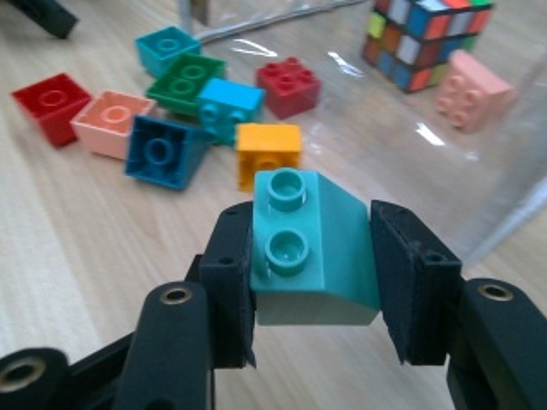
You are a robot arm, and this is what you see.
* **d_depth(the spot at column 98, row 76, the teal brick at column 310, row 248):** 17.3 cm
* **the spot at column 329, row 354 vs the spot at column 465, row 359 nearer:** the spot at column 465, row 359
* **the spot at column 496, row 105 minus the spot at column 281, row 349 depth:** 7.4 cm
* **depth of the spot at column 236, row 193:** 20.2 cm
* **est. distance the spot at column 370, row 311 to the teal brick at column 310, row 248:** 2.4 cm
* **the spot at column 370, row 311 camera depth:** 9.1 cm
* **point-to-point distance the spot at column 465, row 359–the spot at column 329, row 354:** 9.5 cm
